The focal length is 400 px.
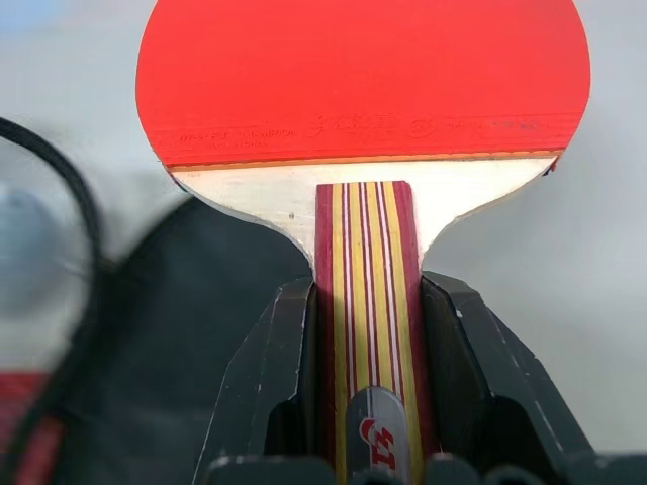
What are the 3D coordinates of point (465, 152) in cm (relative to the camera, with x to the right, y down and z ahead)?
(4.2, -2.6, 11.5)

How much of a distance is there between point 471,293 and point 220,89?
0.10 metres

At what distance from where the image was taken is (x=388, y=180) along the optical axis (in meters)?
0.11

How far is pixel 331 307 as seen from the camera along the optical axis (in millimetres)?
87

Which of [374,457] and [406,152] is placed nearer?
[374,457]

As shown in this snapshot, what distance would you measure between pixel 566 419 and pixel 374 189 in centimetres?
6.9

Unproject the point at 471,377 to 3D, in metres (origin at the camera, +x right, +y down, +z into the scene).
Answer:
(0.024, 0.021, 0.063)

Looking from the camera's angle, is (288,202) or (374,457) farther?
(288,202)

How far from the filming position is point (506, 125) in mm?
116

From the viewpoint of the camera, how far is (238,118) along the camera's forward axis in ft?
0.40

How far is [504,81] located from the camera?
120 millimetres

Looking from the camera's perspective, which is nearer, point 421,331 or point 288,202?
point 421,331

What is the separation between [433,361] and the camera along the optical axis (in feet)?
0.26

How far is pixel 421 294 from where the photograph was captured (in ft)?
0.30

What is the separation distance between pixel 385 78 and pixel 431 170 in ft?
0.11

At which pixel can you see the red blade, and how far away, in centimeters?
(364, 71), 12.2 centimeters

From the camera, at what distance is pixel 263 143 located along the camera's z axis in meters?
0.12
